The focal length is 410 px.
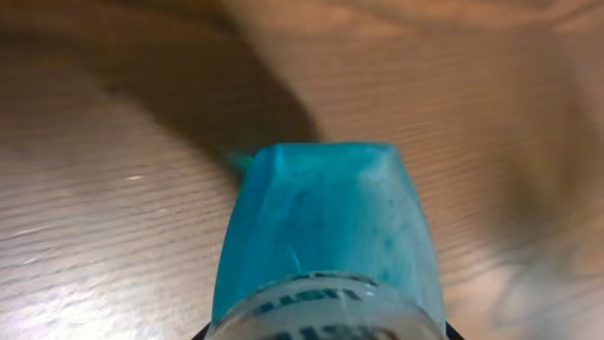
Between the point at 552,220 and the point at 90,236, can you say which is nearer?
the point at 90,236

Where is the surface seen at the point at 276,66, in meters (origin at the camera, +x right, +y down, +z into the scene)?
(-0.012, -0.047, 0.192)

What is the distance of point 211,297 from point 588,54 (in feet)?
1.11

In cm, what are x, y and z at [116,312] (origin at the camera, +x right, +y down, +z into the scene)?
(-7.7, 5.9, 17.0)

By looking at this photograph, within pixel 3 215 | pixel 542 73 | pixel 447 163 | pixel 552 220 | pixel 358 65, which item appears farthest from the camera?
pixel 552 220

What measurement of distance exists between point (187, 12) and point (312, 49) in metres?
0.06

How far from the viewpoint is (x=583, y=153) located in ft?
1.12

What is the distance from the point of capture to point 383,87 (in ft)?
0.73

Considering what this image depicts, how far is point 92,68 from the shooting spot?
0.16 metres

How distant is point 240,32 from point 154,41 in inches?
1.43

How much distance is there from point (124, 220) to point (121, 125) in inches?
1.49

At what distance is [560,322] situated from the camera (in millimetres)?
364

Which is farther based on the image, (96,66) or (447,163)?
(447,163)

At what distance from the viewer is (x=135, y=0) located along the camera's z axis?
160mm

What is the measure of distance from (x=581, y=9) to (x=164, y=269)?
34.8 cm

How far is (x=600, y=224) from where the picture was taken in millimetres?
379

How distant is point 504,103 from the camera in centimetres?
27.8

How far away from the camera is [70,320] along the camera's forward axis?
16.1cm

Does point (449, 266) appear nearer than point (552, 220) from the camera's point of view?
Yes

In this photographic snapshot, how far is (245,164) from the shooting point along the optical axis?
190 millimetres

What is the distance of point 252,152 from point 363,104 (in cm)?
6.7

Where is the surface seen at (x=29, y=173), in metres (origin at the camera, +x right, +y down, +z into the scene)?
(-0.097, 0.001, 0.149)

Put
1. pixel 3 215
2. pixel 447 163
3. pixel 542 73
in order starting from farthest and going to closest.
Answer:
1. pixel 542 73
2. pixel 447 163
3. pixel 3 215
